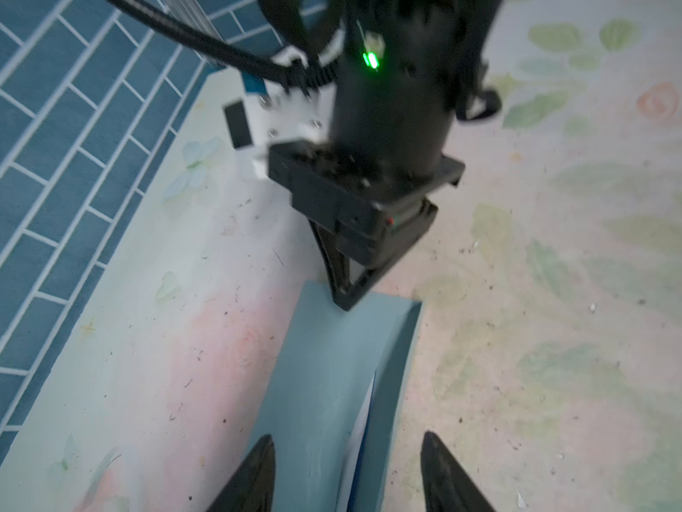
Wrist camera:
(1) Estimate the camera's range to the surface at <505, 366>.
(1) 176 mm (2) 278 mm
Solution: 1
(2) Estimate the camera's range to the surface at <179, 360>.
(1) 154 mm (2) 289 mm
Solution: 2
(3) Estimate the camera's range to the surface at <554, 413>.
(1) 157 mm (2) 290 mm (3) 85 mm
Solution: 1
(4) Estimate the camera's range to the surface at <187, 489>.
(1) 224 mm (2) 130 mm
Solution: 1
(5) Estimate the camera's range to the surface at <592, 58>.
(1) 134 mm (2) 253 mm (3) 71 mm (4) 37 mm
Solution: 2
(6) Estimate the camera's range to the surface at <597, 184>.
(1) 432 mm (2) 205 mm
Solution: 2
